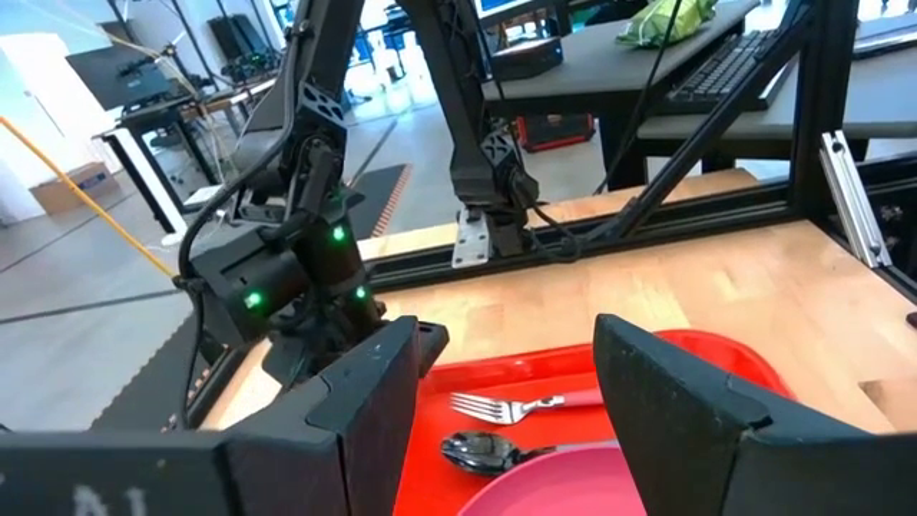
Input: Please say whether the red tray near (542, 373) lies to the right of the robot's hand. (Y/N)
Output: Y
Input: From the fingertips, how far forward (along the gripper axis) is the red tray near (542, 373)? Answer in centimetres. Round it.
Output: 29
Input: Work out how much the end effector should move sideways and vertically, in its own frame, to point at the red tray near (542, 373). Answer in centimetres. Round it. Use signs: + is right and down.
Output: 7, 20
